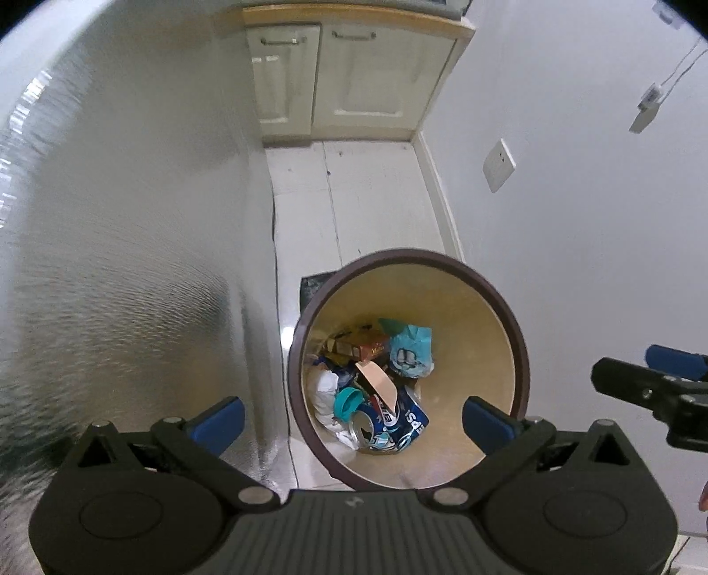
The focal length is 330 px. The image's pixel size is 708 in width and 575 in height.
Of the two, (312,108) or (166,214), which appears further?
(312,108)

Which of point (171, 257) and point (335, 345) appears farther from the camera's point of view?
point (335, 345)

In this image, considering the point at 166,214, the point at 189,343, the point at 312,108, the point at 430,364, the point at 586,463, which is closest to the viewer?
the point at 586,463

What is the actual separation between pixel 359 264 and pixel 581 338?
43.7 cm

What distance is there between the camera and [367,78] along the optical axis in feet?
2.36

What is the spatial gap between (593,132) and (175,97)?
56.3 centimetres

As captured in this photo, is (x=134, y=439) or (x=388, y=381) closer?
(x=134, y=439)

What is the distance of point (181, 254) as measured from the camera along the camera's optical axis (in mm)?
223

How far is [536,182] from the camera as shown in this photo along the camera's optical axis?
1.721ft

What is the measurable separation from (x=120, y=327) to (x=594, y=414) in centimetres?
64.3

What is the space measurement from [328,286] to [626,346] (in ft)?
1.49

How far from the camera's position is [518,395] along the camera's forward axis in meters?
0.31

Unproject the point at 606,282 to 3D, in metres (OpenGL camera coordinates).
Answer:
(0.401, 0.063, -0.407)

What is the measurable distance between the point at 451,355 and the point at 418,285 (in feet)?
0.41

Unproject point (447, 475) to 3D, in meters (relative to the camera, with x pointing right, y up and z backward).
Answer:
(0.096, -0.156, -0.301)

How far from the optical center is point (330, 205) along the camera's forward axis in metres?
0.91

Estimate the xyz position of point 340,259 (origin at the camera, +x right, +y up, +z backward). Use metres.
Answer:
(-0.035, 0.168, -0.876)

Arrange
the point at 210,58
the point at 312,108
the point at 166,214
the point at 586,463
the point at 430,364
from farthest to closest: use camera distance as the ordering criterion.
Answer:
the point at 312,108
the point at 430,364
the point at 210,58
the point at 166,214
the point at 586,463

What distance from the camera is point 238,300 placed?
40.9cm

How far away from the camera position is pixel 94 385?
103mm

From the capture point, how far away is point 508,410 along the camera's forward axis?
1.051ft

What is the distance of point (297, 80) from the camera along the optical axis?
0.68 m

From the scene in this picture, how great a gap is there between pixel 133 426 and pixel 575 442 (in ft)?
0.59
